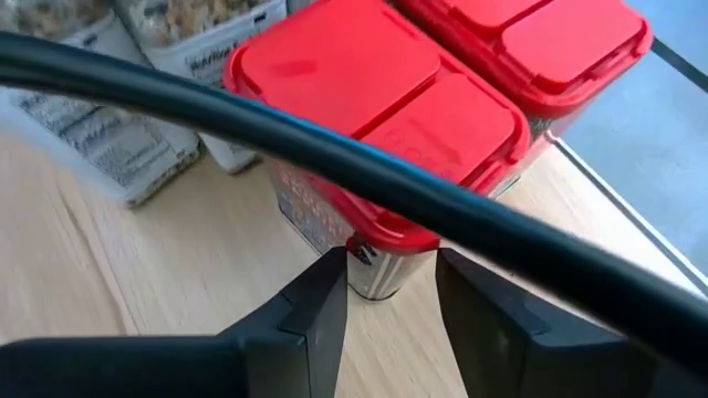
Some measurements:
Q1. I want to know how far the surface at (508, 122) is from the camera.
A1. about 7.8 centimetres

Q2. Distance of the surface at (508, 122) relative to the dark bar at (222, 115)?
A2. about 6.0 centimetres

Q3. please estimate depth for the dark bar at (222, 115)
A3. about 4.6 centimetres

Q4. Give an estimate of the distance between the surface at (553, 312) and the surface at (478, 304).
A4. about 1.5 centimetres

